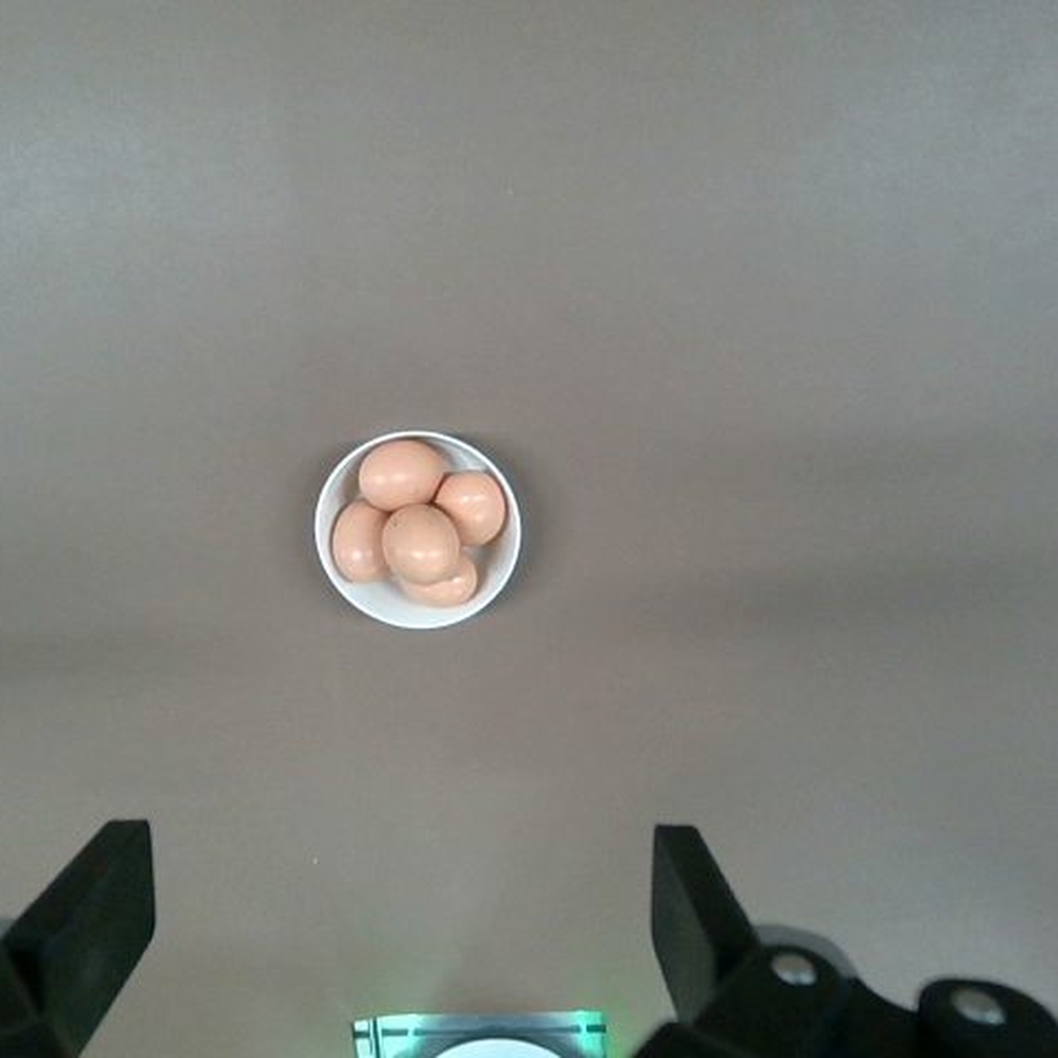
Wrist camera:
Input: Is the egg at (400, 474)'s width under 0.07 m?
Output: Yes.
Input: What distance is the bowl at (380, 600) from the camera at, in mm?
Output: 513 mm.
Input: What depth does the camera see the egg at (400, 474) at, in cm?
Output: 47.9 cm.
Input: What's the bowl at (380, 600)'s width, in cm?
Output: 12.0 cm.
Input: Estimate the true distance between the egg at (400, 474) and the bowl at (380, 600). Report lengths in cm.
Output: 8.2 cm.
